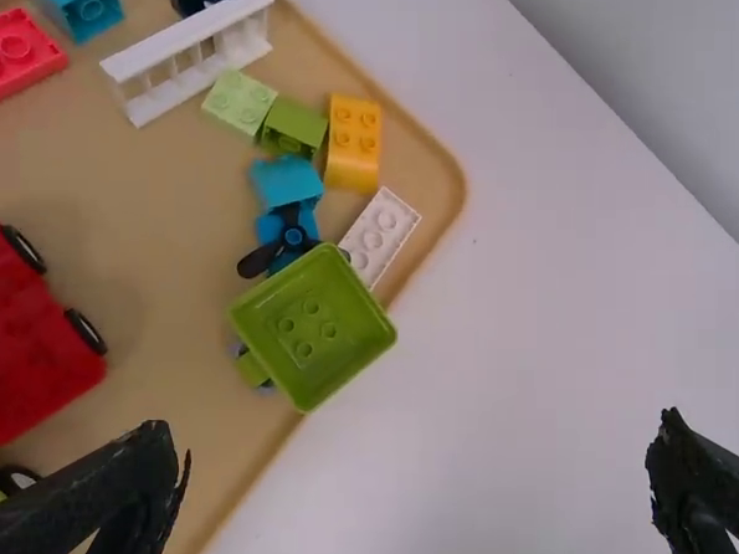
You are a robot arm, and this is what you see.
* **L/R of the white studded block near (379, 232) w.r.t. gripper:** left
